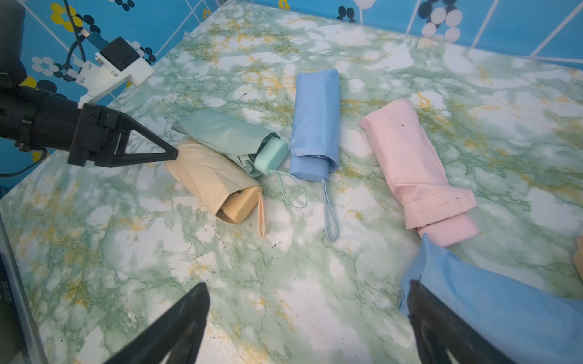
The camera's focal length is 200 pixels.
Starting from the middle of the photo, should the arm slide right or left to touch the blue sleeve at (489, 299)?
Right
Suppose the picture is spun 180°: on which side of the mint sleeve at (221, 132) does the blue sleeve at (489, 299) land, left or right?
Left
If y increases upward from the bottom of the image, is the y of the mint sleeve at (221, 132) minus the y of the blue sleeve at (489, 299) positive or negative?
Positive
